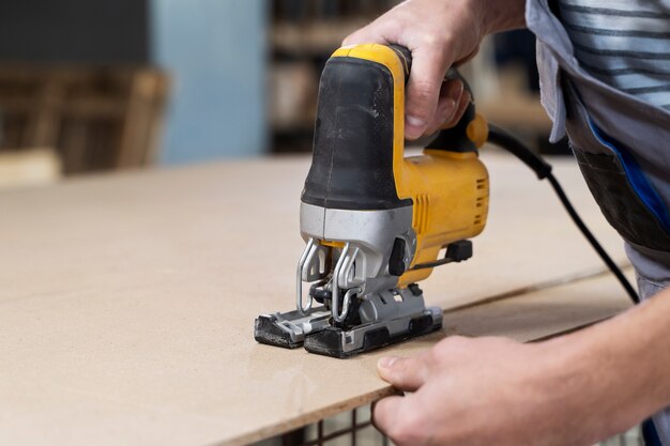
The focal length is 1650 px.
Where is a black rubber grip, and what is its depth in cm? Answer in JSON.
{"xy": [353, 138], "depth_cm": 103.4}
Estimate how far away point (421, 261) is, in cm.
110.6
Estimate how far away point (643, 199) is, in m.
1.036
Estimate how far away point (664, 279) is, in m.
1.083
